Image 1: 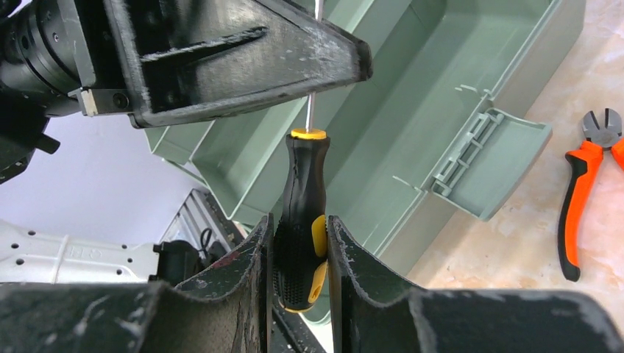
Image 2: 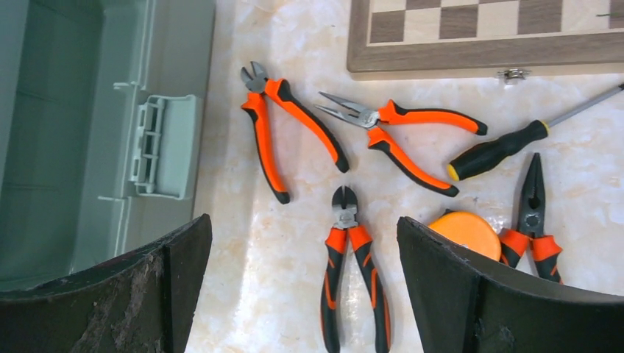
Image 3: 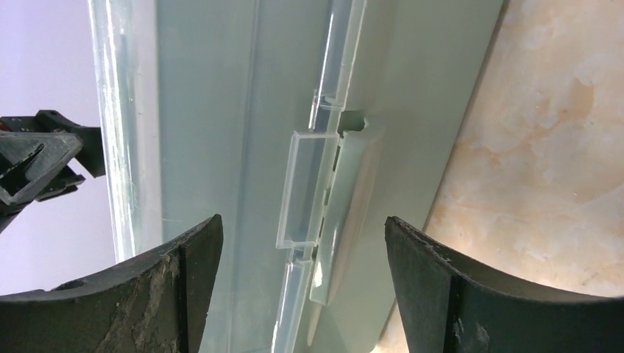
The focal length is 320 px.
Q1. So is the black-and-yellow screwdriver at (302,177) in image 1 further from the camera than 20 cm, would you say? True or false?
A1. false

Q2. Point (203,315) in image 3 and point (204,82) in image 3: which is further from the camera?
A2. Probably point (204,82) in image 3.

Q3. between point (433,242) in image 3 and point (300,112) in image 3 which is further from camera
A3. It would be point (300,112) in image 3.

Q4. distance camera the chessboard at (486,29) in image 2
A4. 27.1 cm.

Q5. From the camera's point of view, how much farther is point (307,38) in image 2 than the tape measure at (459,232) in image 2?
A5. Close to 8.0 cm.

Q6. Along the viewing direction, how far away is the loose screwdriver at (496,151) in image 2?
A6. About 26.3 cm.

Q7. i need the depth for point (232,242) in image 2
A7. Looks like 35.8 cm.

